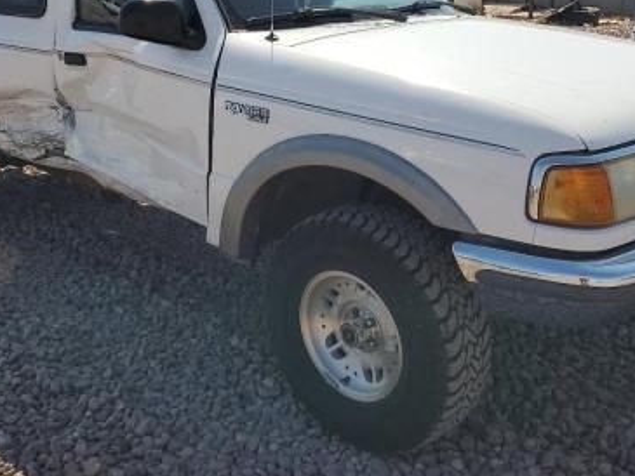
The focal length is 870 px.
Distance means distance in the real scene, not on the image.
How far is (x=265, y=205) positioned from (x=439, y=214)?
34.0 inches

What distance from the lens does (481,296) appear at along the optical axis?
2.85 m

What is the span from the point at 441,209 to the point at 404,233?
0.66ft

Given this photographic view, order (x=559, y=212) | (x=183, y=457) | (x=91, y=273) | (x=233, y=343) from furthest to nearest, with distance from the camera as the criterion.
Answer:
(x=91, y=273) → (x=233, y=343) → (x=183, y=457) → (x=559, y=212)

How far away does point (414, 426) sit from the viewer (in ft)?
10.2

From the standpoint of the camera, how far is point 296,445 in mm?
3383

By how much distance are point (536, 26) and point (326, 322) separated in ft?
5.93

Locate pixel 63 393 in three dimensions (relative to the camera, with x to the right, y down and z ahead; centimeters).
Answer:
(-109, 67, 372)

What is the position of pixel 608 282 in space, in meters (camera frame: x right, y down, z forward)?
(0.88, 0.13, 2.71)

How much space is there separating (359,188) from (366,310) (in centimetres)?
49

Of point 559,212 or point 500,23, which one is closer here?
point 559,212

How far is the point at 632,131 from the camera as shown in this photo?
9.19 feet

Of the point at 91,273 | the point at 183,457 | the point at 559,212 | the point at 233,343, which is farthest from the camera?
the point at 91,273

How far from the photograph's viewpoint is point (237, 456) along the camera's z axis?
3325mm

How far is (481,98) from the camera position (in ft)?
9.21

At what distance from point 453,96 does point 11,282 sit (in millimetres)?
2996

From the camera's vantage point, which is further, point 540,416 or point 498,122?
point 540,416

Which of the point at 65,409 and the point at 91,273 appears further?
the point at 91,273

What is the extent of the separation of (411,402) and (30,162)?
267 centimetres

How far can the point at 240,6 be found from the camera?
3510 millimetres

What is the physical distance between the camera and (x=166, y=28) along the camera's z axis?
10.9 ft

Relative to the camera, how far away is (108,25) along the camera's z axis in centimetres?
391

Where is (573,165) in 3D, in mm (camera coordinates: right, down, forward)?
(767, -220, 2656)
